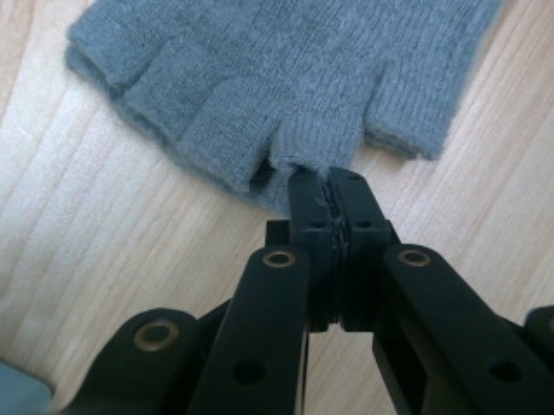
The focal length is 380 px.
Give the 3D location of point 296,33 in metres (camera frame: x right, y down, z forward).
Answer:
(0.007, -0.058, 0.126)

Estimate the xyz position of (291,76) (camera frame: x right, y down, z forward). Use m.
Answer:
(0.005, -0.043, 0.125)

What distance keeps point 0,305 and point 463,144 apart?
0.551 ft

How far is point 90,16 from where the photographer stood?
0.122 metres

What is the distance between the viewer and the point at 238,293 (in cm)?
6.7

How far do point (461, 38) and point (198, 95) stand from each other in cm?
9.3

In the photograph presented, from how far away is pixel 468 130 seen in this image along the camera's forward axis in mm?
135

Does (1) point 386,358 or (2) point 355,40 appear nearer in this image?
(1) point 386,358

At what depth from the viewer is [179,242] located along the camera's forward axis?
0.130 m

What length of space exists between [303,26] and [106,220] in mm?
93

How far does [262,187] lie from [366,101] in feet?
0.157

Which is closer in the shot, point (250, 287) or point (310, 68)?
point (250, 287)

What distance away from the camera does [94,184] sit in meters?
0.129

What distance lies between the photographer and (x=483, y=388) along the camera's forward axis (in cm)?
4.6

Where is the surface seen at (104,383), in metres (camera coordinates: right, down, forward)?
(-0.023, 0.024, 0.052)

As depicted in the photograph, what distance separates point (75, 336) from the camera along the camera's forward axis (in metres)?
0.127

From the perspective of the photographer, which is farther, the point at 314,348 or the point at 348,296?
the point at 314,348

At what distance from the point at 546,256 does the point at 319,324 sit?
0.103 m

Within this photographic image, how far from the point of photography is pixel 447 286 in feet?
0.218

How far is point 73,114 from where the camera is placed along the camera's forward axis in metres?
0.129
